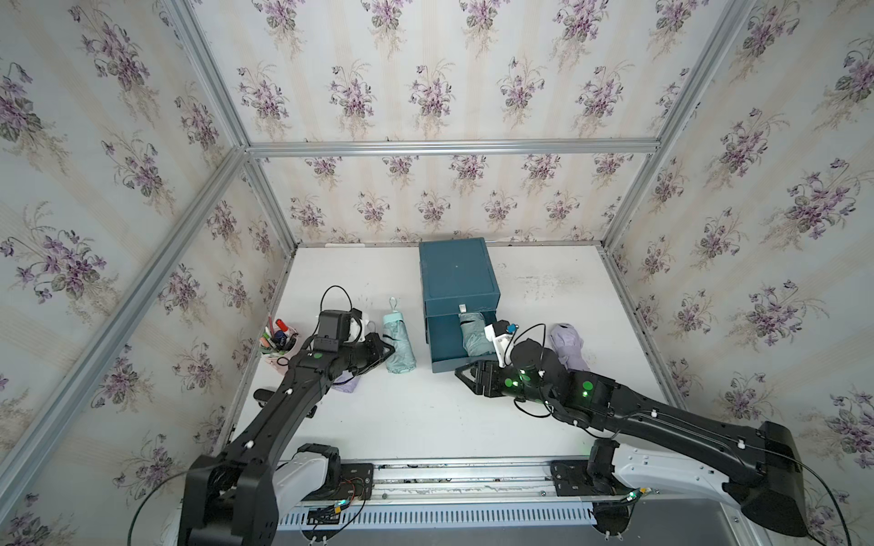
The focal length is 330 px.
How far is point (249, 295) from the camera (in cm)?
101.1
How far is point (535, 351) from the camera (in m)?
0.548
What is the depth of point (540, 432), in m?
0.823
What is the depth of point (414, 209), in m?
1.165
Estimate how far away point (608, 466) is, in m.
0.635
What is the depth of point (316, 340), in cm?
65.2
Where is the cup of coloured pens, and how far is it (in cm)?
(276, 334), 87.7 cm
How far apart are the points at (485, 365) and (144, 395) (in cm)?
66.9
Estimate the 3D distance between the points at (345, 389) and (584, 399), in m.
0.593
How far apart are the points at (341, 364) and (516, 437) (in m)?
0.475
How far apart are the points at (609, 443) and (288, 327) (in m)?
0.796
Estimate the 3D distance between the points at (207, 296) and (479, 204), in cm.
83.8
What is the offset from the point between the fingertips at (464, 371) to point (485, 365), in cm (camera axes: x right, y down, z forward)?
3.6, -3.3, -7.7
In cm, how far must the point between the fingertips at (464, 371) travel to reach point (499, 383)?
10.8
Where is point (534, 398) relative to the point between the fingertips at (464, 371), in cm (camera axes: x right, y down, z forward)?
11.4, 1.1, -13.3
